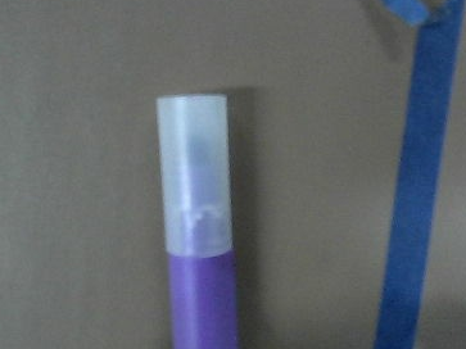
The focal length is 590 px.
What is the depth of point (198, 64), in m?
0.14
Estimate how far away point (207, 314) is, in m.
0.14
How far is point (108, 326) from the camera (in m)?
0.15
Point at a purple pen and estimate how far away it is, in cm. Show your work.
Location: (193, 126)
Endpoints: (172, 311), (235, 308)
Span in the image = sqrt((235 - 172)^2 + (311 - 308)^2) = 63 px
Physical span: about 1.5 cm
Depth = focal length * physical span / span in the image = 590 * 1.5 / 63 = 14.0 cm
